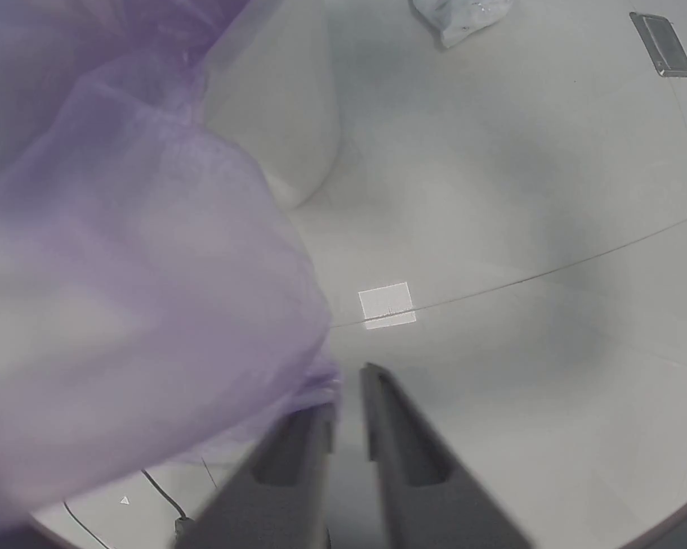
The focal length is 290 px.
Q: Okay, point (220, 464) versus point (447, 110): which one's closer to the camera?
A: The nearer to the camera, of point (220, 464) and point (447, 110), is point (447, 110).
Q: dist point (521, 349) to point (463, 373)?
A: The direct distance between point (521, 349) and point (463, 373) works out to 7 centimetres.
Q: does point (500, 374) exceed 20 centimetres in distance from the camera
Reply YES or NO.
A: YES
